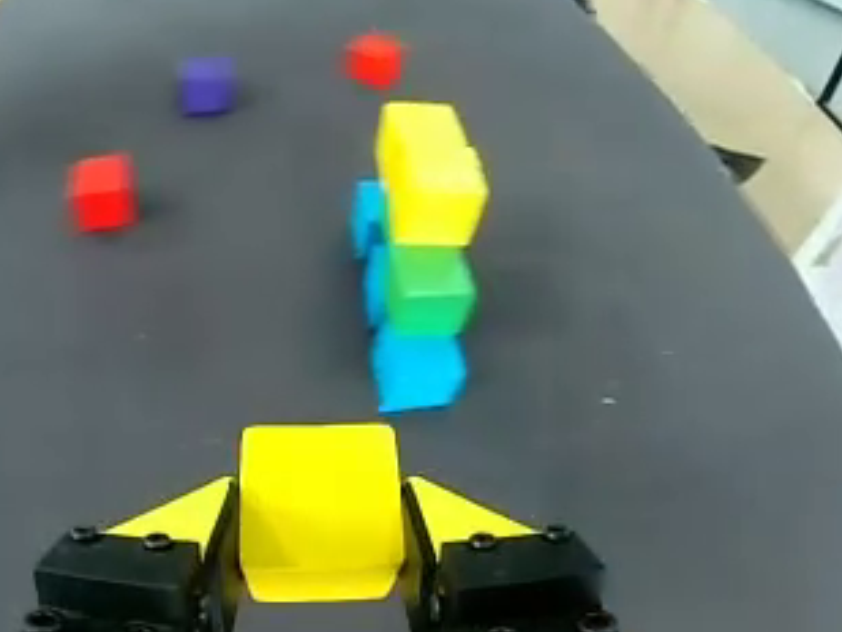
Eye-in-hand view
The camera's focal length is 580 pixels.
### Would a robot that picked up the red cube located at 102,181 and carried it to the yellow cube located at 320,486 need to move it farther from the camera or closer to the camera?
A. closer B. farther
A

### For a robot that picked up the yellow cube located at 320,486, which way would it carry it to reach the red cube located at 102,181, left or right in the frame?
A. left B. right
A

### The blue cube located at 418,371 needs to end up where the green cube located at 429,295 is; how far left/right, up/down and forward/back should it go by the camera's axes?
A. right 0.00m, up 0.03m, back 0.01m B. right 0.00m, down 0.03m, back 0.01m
A

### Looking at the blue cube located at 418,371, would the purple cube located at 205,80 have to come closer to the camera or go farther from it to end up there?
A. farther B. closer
B

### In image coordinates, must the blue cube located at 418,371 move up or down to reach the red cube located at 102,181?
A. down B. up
B

